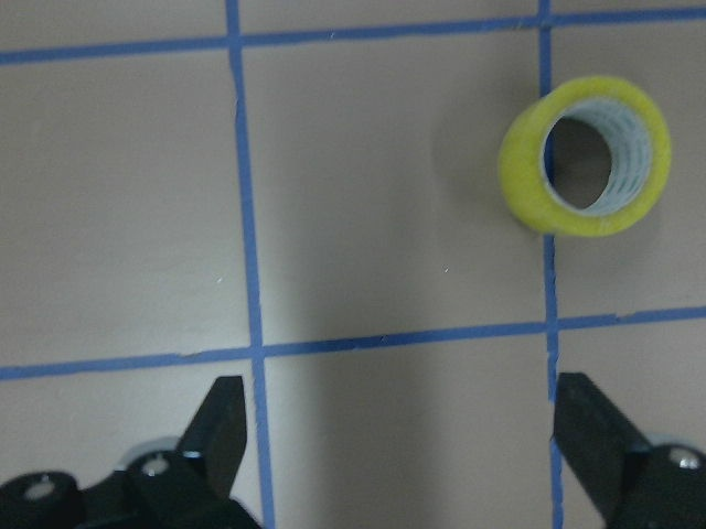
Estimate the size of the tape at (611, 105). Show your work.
Real size ≈ 12.0 cm
Edge pixels: (499, 156), (671, 156)
Size in the image = 671 − 499 = 172 px
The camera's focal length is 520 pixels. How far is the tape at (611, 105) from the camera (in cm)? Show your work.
Depth = focal length × real size / size in the image = 520 × 12.0 / 172 = 36.3 cm
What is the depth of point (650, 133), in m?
0.366
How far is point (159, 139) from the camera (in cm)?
40.1
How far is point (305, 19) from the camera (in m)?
0.398
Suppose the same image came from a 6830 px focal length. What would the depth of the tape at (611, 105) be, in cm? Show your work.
Depth = focal length × real size / size in the image = 6830 × 12.0 / 172 = 476.5 cm
